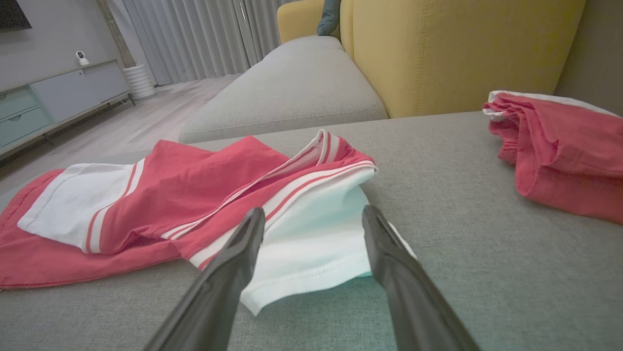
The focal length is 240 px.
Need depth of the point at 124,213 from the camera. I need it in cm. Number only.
20.8
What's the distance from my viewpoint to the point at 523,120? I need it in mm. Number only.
210
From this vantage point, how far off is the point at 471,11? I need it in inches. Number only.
16.6
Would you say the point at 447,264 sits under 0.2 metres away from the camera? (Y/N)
Y
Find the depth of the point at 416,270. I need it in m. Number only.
0.072
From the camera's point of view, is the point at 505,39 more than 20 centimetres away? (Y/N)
Y
